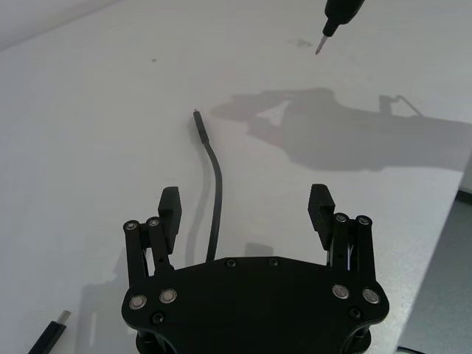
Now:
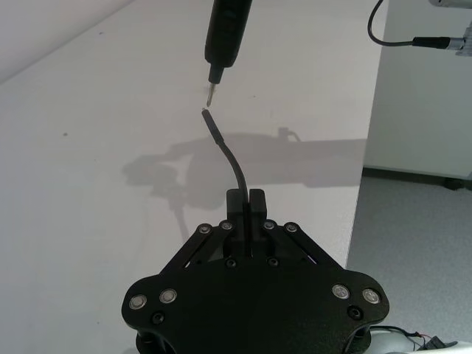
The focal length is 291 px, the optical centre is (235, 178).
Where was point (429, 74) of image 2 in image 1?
out of view
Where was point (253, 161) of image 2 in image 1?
[344, 124]
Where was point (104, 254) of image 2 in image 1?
[181, 181]
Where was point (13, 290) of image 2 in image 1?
[99, 195]
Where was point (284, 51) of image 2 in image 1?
[396, 20]
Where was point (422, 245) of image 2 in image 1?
out of view
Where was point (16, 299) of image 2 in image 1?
[100, 204]
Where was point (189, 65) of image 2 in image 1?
[289, 24]
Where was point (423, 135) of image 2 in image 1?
out of view
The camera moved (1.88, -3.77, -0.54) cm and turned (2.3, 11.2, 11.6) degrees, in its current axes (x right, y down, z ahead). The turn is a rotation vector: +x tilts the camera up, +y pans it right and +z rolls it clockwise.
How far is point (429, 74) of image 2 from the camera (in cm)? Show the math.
Same point in image 1: out of view, so can't triangulate
Estimated depth ≈ 79.7 cm
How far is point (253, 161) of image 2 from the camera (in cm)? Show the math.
Same point in image 1: (344, 124)
Lens distortion: small
With the camera's turn undone = (344, 124) rotated by (-2.3, -11.2, -11.6) degrees = (272, 124)
Disparity in y = 124 - 161 = -37 px
Pixels from centre = 124 - 178 = -54 px
Depth = (focal length * move down - pixels from centre * move ahead) / disparity = (291 * (-3.77) - (-54) * (-0.54)) / (-37) = (-1097.07 - 29.16) / (-37) = -1126.23 / (-37) = 30.4 cm
